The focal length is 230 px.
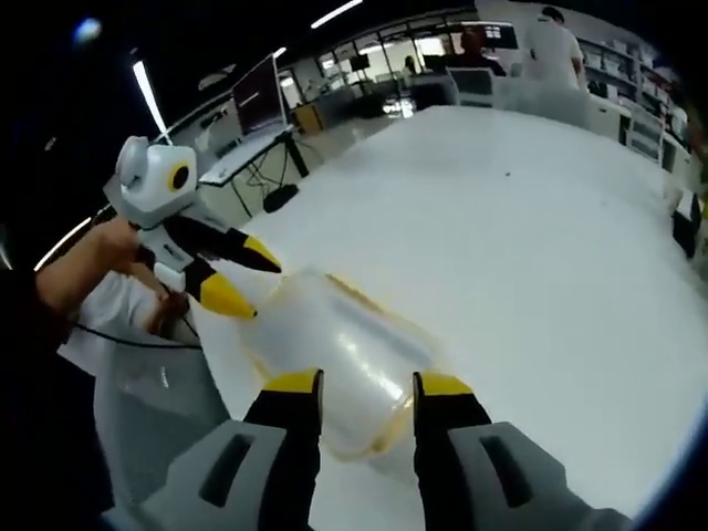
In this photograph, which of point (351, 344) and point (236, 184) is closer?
point (351, 344)

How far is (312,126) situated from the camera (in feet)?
14.18

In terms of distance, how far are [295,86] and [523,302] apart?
6.33 m

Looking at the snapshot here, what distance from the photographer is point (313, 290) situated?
315 millimetres

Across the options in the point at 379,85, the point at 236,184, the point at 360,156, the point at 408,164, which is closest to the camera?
the point at 408,164

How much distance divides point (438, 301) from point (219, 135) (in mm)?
6290

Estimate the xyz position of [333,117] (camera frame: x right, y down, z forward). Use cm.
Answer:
(-66.5, -328.7, 429.4)

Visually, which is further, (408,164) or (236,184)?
(236,184)

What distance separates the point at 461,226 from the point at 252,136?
0.75 metres

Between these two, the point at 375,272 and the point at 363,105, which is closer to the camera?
the point at 375,272

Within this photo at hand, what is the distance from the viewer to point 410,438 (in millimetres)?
164

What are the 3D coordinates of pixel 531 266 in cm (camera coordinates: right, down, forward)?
(20.3, -0.4, 23.3)

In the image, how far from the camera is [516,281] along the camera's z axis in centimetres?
22.9

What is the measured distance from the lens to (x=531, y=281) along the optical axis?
0.22 meters

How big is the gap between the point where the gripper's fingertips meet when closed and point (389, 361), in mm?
101

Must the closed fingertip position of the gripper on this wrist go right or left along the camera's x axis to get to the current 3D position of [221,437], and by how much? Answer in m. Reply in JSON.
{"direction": "left", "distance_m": 0.054}

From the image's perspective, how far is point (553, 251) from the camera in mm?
232

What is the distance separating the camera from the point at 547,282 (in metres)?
0.21

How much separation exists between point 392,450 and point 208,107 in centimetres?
669.0

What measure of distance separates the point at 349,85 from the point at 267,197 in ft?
17.20

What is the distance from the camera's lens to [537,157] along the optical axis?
1.248 feet

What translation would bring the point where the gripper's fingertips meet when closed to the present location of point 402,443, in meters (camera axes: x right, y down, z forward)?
(0.022, 0.098, 0.035)

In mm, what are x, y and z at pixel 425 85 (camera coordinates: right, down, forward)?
(1182, -3551, 3392)

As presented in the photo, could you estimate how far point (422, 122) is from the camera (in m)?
0.71

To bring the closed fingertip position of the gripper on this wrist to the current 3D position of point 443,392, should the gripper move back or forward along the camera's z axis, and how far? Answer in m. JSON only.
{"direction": "back", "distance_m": 0.043}

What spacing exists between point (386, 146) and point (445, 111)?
0.45 metres

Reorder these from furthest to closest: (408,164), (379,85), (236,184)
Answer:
(379,85) → (236,184) → (408,164)
